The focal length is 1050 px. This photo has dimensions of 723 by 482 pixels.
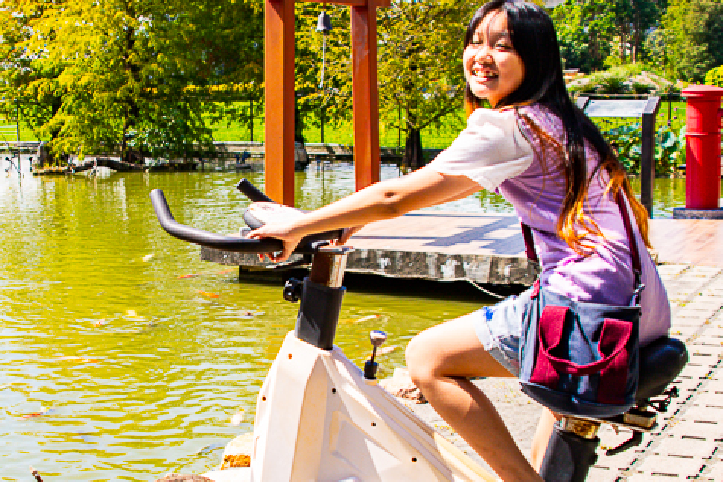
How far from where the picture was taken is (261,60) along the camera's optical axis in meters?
29.8

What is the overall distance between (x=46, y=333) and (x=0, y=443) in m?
2.66

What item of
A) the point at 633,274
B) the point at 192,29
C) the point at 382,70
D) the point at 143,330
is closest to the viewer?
the point at 633,274

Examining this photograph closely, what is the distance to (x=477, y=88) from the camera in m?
2.51

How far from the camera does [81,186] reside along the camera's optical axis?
72.7 ft

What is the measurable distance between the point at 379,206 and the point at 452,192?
0.55ft

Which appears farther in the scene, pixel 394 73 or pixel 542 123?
pixel 394 73

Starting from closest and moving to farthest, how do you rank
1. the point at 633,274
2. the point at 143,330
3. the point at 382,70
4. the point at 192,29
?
the point at 633,274, the point at 143,330, the point at 382,70, the point at 192,29

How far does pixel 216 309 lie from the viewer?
8.76 meters

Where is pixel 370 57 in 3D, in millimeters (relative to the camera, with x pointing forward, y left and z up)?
(11405, -81, 1963)

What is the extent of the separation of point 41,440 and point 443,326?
3404mm

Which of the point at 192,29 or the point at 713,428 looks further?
the point at 192,29

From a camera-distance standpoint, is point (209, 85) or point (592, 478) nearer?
point (592, 478)

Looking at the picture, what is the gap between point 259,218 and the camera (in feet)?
8.27

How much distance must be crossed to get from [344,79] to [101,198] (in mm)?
8438

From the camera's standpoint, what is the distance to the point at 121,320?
27.3ft

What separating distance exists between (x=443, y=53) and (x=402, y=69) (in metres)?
0.96

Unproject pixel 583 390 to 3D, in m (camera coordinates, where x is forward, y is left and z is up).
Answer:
(2.30, -0.47, -0.32)

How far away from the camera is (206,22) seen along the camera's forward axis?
2869 centimetres

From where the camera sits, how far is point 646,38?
3018 inches

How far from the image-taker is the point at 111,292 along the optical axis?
9510 millimetres

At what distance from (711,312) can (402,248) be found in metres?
2.88

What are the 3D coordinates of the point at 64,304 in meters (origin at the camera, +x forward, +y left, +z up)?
(8.95, 2.59, -0.56)
